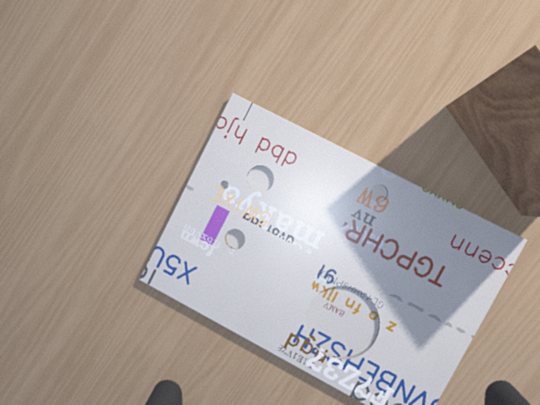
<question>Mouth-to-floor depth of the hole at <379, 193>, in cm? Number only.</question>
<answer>0.4</answer>
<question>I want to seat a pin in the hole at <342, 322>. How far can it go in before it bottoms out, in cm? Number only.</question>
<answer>0.4</answer>
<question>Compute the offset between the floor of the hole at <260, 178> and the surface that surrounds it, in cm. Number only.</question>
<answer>0.4</answer>
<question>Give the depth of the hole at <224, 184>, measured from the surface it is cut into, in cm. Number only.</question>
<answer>0.4</answer>
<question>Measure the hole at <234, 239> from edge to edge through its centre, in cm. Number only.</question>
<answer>1.3</answer>
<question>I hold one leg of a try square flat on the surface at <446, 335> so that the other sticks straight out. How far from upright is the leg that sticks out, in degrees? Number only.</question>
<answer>0</answer>
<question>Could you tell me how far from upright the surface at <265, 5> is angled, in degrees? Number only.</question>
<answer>90</answer>
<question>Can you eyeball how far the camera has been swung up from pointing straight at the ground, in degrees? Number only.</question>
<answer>6</answer>
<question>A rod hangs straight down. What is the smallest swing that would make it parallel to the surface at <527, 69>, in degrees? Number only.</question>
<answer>0</answer>
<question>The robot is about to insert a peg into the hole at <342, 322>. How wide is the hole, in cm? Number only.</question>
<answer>4.5</answer>
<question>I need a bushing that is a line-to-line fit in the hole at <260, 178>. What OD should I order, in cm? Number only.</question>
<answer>1.7</answer>
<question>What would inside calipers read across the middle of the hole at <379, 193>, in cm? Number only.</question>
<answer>1.1</answer>
